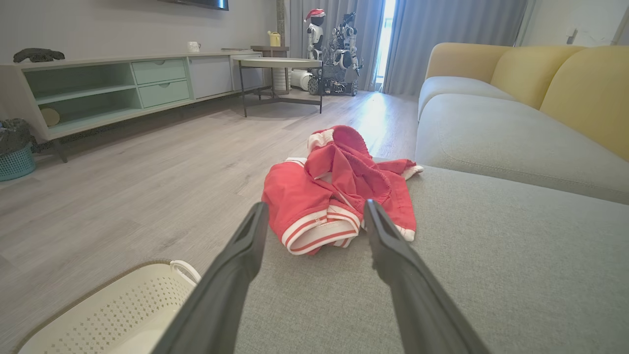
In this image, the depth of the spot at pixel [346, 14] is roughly 312.3 cm.
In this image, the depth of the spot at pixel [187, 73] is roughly 184.7 cm.
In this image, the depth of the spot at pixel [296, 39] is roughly 361.6 cm.
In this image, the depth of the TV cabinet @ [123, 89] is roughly 157.9 cm.
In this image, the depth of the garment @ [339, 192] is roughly 28.1 cm.
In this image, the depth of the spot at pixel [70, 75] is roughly 137.8 cm.
